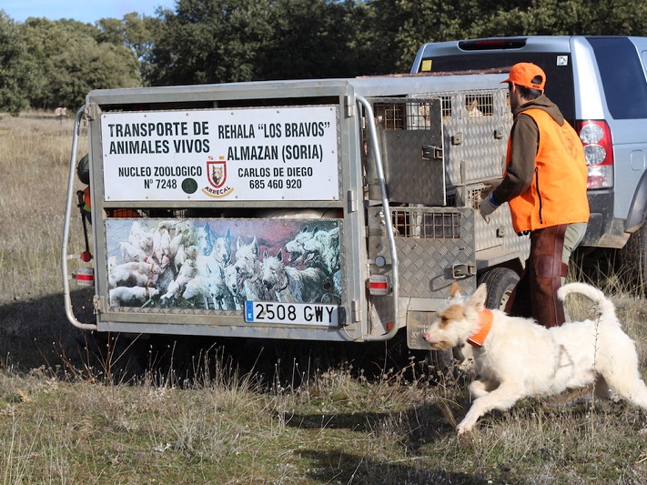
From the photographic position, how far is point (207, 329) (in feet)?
37.3

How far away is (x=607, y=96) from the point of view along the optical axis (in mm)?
15449

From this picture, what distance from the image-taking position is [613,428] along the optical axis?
9.95 m

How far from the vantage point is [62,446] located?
9.93 meters

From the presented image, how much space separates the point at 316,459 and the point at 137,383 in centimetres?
307

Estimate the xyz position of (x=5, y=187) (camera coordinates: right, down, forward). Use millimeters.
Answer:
(-5526, -950, 32363)

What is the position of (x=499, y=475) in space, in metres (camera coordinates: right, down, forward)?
(0.84, 1.11, 8.90)

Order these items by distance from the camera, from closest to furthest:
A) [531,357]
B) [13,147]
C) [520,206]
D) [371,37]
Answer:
[531,357]
[520,206]
[13,147]
[371,37]

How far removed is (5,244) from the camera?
23484 millimetres

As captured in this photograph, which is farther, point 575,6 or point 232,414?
point 575,6

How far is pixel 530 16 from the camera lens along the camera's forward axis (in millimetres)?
47481

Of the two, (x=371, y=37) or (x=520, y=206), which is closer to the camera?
(x=520, y=206)

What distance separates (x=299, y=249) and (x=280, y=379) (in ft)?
8.14

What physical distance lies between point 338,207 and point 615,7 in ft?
124

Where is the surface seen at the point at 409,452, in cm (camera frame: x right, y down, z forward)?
(45, 110, 975)

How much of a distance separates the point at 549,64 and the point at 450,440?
20.9 ft

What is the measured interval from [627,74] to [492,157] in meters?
3.18

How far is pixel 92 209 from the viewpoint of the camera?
38.5 feet

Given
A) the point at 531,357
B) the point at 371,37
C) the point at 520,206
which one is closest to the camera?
the point at 531,357

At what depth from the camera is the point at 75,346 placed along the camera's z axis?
50.0 feet

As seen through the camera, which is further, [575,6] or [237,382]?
[575,6]

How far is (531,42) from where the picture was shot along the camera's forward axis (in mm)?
15882

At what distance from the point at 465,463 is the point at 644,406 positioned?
3.79 ft
